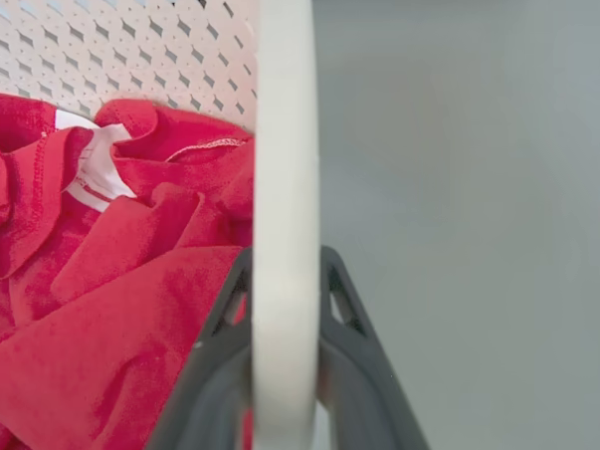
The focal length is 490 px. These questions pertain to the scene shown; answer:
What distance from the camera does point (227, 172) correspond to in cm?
20.9

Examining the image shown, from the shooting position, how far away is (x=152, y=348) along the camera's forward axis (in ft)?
0.517

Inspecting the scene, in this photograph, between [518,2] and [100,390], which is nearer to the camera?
[100,390]

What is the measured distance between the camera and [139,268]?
174mm

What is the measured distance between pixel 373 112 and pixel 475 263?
0.087 metres

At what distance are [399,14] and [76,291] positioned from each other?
20.3 centimetres

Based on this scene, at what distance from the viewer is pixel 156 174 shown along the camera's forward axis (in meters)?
0.218

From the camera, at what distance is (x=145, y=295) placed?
0.165 m

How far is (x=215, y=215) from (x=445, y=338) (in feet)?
0.383

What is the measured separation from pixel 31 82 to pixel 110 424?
173 millimetres

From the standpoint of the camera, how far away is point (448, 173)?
0.234 meters

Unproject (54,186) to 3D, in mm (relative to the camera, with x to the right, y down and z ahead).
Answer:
(-116, -18, 228)

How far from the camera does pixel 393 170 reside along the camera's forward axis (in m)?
0.239

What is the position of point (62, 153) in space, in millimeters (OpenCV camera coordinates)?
(-112, -33, 229)

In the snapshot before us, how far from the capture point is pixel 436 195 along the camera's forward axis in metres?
0.233

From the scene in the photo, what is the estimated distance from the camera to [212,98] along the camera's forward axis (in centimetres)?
22.4

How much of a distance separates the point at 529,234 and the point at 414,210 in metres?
0.051

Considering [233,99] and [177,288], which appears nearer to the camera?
[177,288]

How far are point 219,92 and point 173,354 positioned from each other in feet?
0.389

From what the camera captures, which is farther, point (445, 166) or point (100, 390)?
point (445, 166)

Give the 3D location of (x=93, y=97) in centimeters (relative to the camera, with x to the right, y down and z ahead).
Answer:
(-10.3, -6.4, 24.2)
